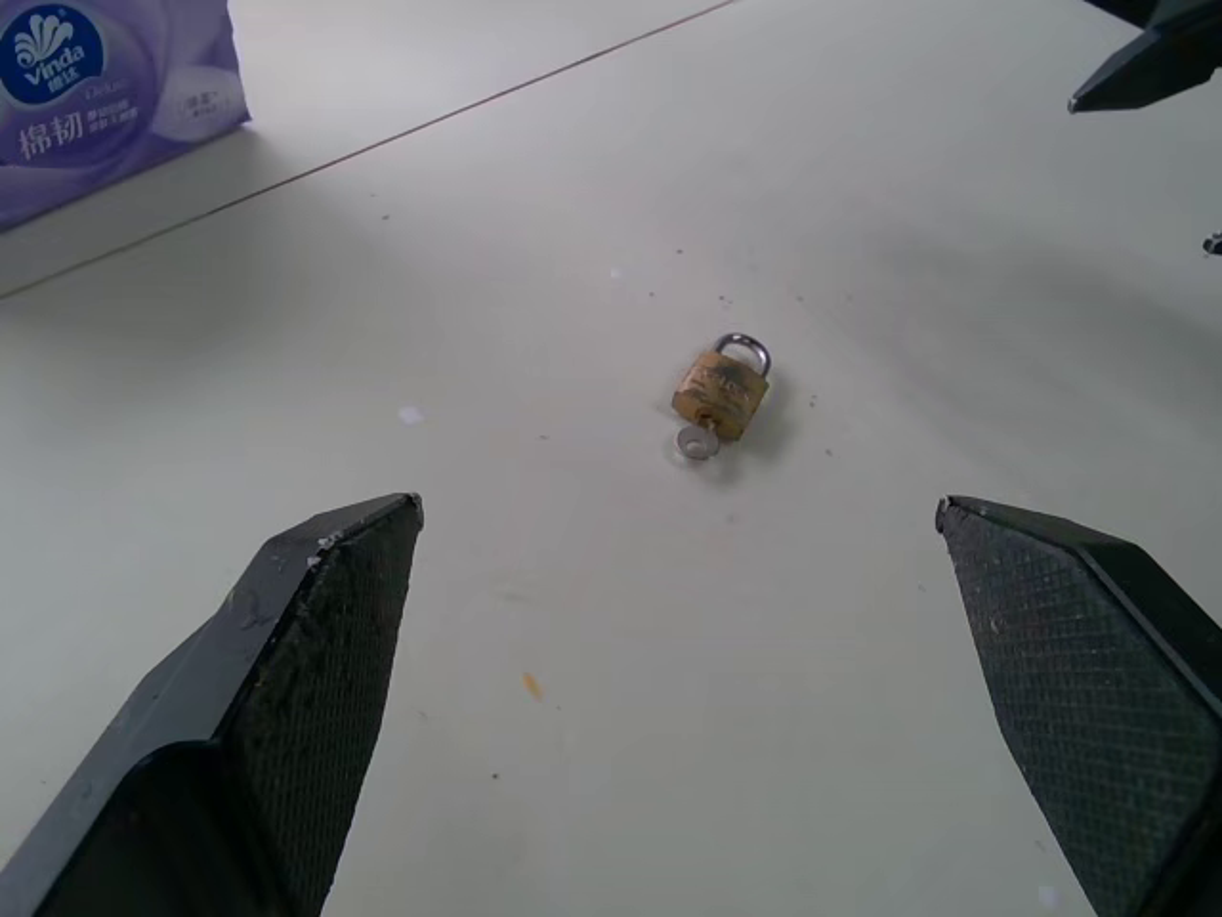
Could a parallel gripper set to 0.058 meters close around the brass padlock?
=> yes
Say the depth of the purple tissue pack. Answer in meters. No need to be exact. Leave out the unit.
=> 0.24
